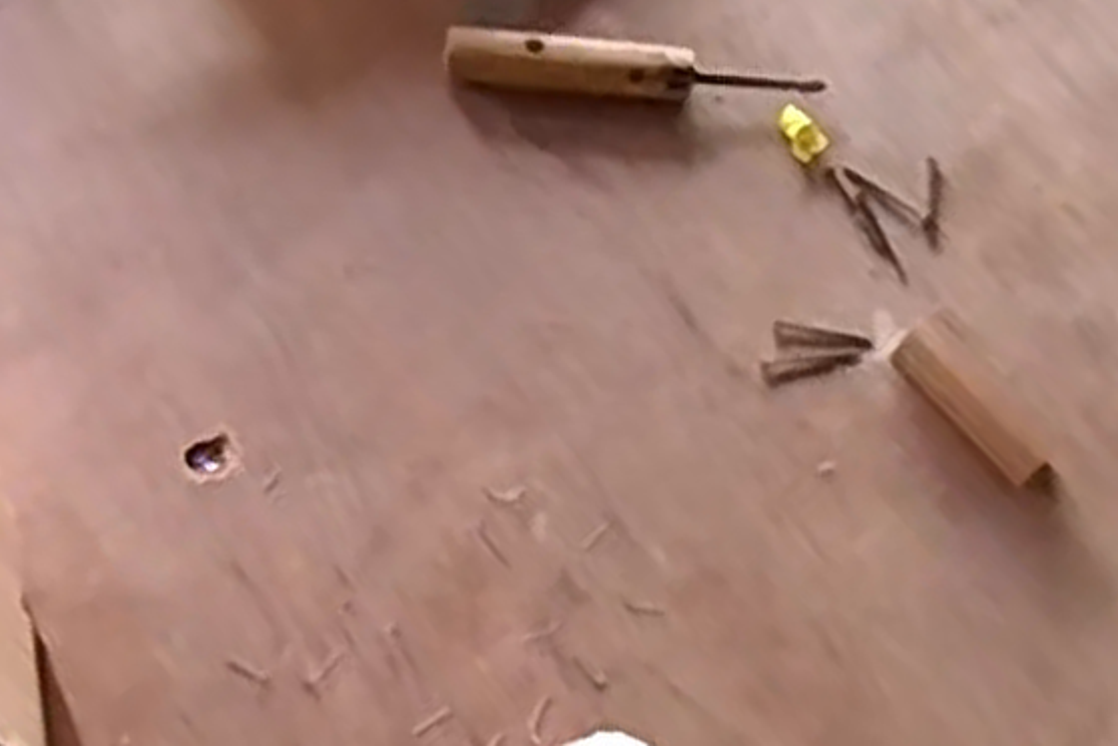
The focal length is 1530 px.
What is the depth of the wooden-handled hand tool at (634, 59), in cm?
75.4
